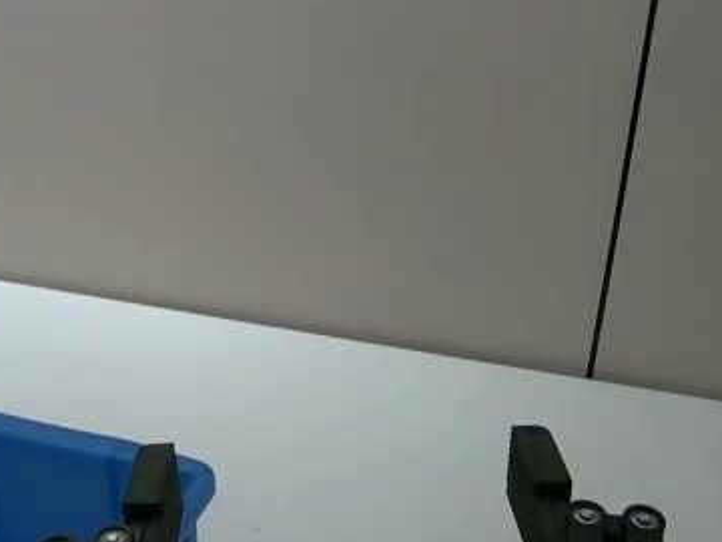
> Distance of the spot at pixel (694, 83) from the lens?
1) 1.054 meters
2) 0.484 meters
2) 0.484 meters
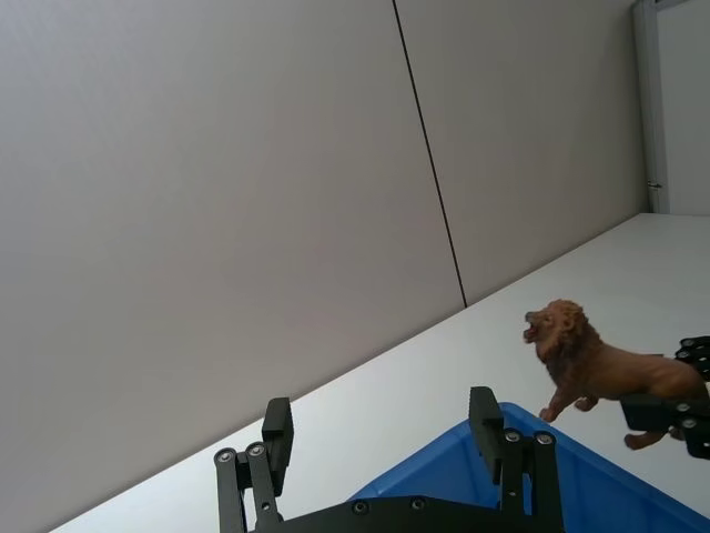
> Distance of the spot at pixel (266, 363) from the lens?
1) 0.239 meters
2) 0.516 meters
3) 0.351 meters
2) 0.516 meters
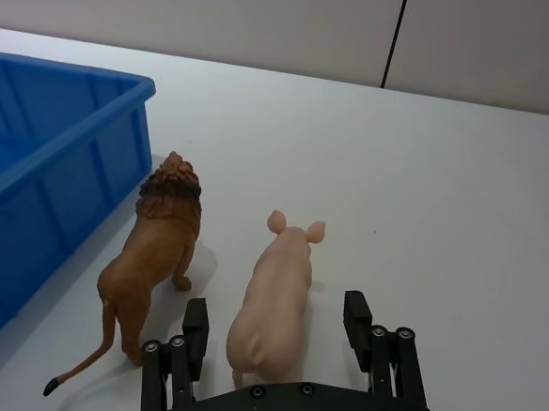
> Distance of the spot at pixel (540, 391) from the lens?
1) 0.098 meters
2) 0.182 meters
2) 0.182 meters
